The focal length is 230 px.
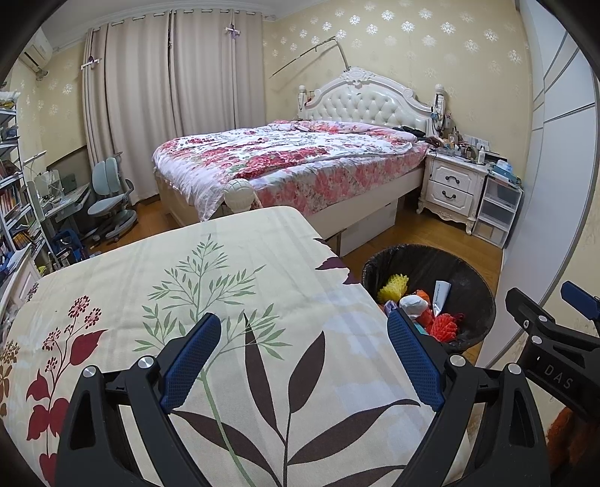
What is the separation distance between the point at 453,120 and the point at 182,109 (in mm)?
2970

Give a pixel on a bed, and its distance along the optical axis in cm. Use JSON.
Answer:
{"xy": [293, 157], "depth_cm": 87.4}

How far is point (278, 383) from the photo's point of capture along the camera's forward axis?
18.3 cm

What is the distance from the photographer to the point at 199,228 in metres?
0.424

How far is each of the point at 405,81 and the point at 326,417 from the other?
2.564 m

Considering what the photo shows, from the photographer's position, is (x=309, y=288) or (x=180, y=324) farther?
(x=309, y=288)

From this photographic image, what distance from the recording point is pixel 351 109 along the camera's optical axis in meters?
2.170

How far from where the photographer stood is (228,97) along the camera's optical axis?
2457 mm

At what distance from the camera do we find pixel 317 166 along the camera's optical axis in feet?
2.885

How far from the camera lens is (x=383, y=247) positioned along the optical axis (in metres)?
1.435

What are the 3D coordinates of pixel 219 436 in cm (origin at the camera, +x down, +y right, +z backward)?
(15.4, -6.9, -13.6)

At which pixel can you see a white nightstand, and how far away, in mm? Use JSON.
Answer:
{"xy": [452, 185], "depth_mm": 1475}

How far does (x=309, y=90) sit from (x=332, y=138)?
1.778 m

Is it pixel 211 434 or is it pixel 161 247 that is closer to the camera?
pixel 211 434

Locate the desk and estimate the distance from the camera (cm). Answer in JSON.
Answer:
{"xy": [263, 262], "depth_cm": 32.9}

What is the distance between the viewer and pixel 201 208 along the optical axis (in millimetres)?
701

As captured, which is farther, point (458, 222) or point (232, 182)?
point (458, 222)

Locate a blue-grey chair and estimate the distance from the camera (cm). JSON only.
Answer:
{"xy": [111, 199], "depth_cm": 168.7}

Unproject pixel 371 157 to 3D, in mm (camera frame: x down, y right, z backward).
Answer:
(-499, 366, -1104)

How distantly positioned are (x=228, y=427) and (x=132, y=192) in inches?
117.67

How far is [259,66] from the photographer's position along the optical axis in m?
2.477
